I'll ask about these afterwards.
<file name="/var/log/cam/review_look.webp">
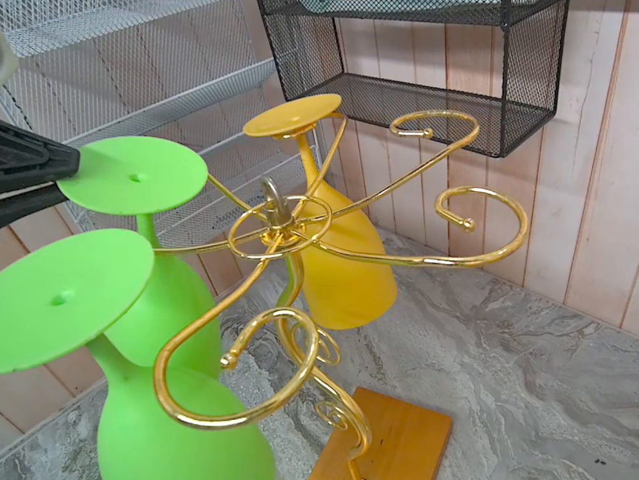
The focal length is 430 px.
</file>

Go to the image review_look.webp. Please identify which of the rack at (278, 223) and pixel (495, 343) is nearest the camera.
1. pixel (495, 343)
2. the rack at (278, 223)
2.

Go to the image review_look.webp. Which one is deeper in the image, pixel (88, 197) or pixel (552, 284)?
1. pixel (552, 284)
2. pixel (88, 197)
1.

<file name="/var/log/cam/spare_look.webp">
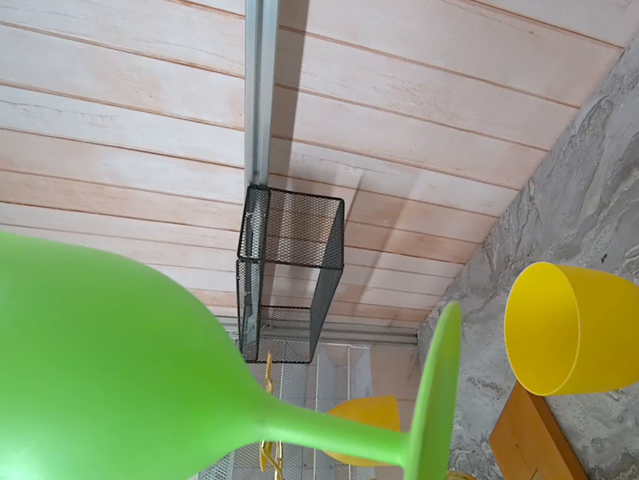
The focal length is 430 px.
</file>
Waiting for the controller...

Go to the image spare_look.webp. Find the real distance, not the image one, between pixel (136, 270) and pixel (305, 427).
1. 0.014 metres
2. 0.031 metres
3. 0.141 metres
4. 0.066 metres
4.

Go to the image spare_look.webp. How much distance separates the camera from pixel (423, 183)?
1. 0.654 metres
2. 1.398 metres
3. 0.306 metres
1.

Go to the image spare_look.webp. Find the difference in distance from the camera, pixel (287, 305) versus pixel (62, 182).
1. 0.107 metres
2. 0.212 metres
2.

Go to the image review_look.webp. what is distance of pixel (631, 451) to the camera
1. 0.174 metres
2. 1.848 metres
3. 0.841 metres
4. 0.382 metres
4.

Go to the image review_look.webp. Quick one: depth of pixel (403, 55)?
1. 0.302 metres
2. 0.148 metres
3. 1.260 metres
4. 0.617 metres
4.

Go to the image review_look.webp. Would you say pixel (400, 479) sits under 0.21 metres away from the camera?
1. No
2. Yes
1.

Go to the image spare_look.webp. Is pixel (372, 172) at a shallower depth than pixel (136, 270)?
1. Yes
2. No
2.

